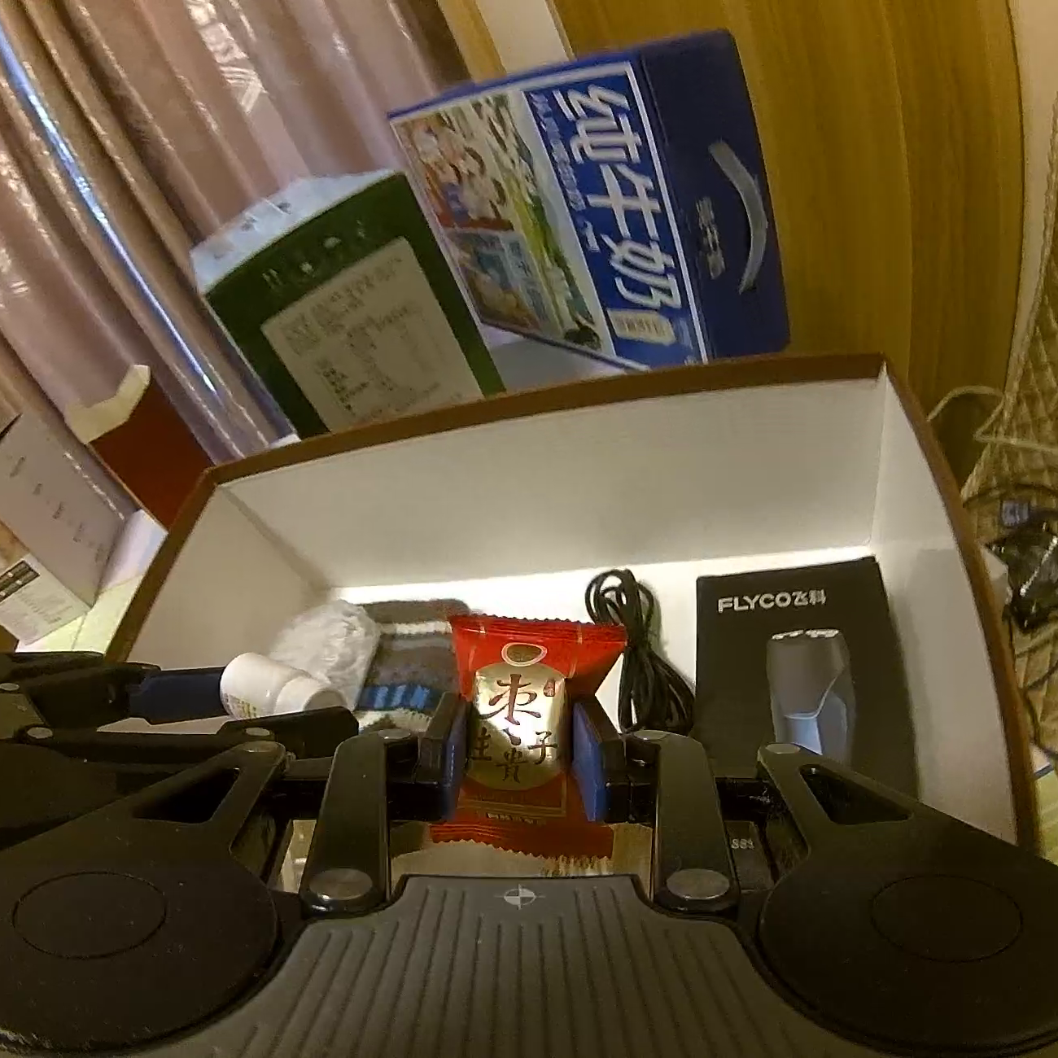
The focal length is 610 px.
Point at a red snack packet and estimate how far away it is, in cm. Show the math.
Pixel: (522, 674)
Endpoints: (521, 852), (536, 620)
Apparent size = sqrt((536 - 521)**2 + (852 - 620)**2) = 232 px
True size ~ 5.9 cm
Distance = focal length * true size / apparent size = 610 * 5.9 / 232 = 15.5 cm
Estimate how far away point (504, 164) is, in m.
0.341
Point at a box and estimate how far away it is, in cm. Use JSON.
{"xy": [332, 284], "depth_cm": 28.8}
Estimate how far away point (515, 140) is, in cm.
31.4
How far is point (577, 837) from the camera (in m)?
0.137
